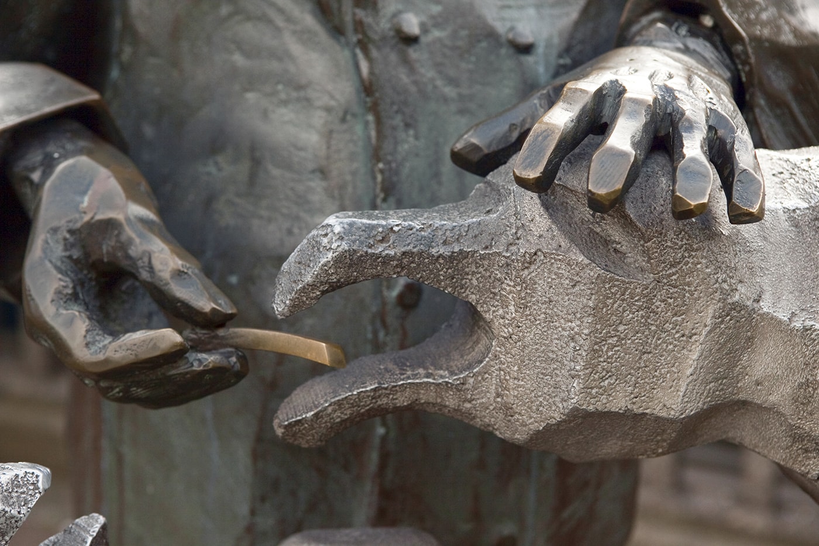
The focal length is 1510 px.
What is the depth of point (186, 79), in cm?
86.7
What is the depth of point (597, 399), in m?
0.705
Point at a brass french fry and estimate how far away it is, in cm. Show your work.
Location: (269, 343)
Endpoints: (184, 333), (343, 354)
Apparent span = √((343 − 184)² + (354 − 333)²) = 160 px
Physical span ≈ 8.0 cm
Depth = focal length × physical span ÷ apparent span = 1510 × 8.0 ÷ 160 = 75.5 cm
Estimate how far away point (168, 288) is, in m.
0.756
